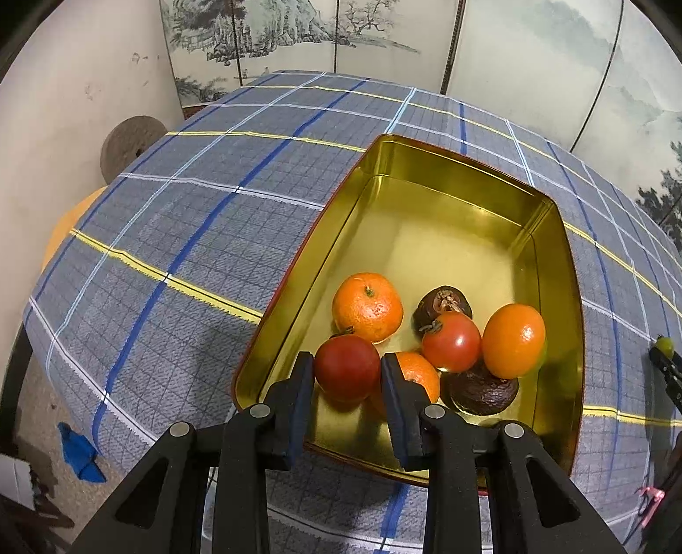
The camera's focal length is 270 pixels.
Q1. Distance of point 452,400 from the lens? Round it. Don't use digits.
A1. Thirteen centimetres

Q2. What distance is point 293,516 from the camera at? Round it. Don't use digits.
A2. Ten centimetres

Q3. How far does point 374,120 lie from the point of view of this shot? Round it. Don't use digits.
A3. Thirty-three centimetres

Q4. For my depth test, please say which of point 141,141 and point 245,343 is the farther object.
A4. Point 141,141

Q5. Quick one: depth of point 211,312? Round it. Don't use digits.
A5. Seventeen centimetres

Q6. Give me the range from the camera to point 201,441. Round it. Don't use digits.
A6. Six centimetres

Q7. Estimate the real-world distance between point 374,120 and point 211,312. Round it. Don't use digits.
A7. Thirty-two centimetres

